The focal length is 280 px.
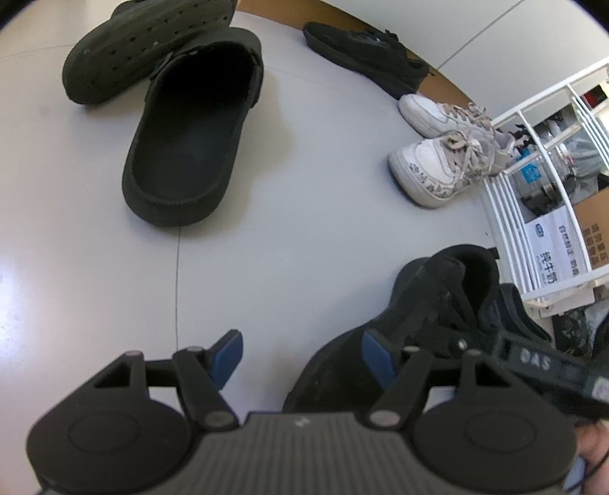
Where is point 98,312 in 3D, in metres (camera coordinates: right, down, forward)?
(-0.156, 0.037, 0.160)

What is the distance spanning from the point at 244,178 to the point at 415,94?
1.507 ft

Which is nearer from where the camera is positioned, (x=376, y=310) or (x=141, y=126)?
(x=141, y=126)

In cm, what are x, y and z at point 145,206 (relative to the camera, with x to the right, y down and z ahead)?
(-11.9, -3.9, 17.3)

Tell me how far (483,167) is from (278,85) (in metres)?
0.36

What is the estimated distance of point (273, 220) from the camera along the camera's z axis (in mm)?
265

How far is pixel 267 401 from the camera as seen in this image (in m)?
0.20

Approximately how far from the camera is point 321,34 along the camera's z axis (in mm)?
414

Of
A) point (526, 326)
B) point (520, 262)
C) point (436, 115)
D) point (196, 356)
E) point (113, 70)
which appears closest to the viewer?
point (196, 356)

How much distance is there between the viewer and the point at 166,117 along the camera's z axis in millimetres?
198

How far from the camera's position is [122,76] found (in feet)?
0.64

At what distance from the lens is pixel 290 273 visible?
255mm

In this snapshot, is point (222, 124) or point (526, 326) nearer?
point (222, 124)

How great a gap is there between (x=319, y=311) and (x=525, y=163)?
0.82 metres

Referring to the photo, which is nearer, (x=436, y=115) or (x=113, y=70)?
(x=113, y=70)

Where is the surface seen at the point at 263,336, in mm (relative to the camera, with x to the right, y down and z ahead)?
(-39, 61, 222)

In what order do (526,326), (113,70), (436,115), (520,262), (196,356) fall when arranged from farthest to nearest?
(520,262), (436,115), (526,326), (113,70), (196,356)

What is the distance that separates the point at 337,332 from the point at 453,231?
1.011 ft

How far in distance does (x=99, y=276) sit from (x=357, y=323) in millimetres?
236

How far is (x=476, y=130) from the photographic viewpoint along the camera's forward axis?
456 mm

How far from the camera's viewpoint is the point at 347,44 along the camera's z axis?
42.7 cm

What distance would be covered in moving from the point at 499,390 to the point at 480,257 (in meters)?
0.23

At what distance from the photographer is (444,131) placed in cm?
48.3
